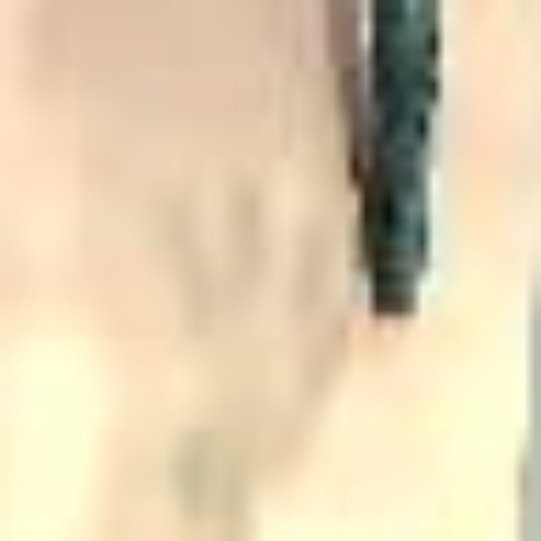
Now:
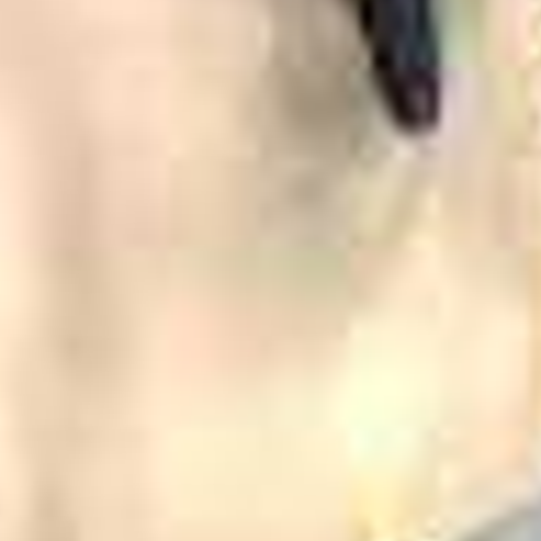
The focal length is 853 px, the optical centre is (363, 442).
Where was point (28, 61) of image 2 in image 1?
[85, 175]
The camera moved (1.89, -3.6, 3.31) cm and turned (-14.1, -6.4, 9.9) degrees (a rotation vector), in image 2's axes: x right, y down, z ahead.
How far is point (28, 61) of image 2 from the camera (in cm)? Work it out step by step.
Match in image 1: (85, 175)
Lens distortion: too large to triangulate
Estimated depth ≈ 29.3 cm
